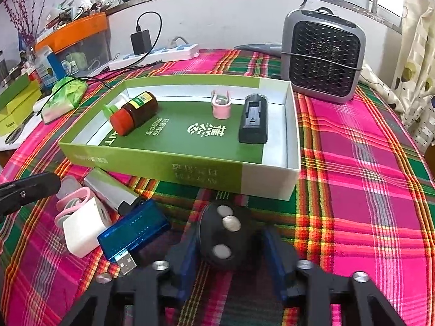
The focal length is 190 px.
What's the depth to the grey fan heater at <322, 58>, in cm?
It's about 19.5 cm away.
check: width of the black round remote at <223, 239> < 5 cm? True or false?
true
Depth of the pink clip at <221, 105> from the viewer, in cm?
That's 19.4 cm.
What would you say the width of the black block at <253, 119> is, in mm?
I'd say 25 mm.
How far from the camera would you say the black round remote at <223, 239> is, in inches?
Its depth is about 4.1 in.
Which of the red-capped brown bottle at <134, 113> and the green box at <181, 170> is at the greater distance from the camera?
The red-capped brown bottle, I'd say.
